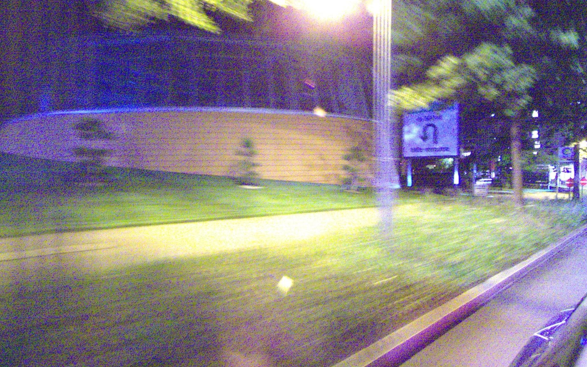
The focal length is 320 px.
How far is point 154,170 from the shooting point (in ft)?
53.3

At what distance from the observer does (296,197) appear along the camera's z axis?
12725 millimetres

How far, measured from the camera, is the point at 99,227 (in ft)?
22.2

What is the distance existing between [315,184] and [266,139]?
3868 millimetres

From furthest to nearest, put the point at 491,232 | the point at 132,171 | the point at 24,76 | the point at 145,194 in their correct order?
the point at 132,171 → the point at 145,194 → the point at 491,232 → the point at 24,76

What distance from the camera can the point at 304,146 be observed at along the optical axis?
61.7 ft

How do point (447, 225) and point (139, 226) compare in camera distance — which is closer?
point (447, 225)

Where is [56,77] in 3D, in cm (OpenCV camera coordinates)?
(-171, -74, 225)

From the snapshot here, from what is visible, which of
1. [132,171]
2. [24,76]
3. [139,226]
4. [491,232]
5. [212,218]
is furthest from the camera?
[132,171]

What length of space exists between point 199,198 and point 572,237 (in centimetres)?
1042

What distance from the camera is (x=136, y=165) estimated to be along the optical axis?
16826 millimetres

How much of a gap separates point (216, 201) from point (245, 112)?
8901 mm

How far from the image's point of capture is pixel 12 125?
2049cm

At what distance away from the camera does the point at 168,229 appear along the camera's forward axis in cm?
688

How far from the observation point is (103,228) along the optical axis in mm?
6710

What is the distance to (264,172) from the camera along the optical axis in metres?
17.7

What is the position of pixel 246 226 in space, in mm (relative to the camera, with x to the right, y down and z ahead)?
(-1147, 983, 7609)

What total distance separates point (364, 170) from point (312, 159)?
4.09m

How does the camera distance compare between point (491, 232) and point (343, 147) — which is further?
point (343, 147)

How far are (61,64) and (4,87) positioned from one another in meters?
32.9

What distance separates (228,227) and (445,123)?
61.2 feet

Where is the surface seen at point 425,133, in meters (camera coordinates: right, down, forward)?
(9.19, -3.37, 21.99)

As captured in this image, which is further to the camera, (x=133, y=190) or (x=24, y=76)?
(x=133, y=190)
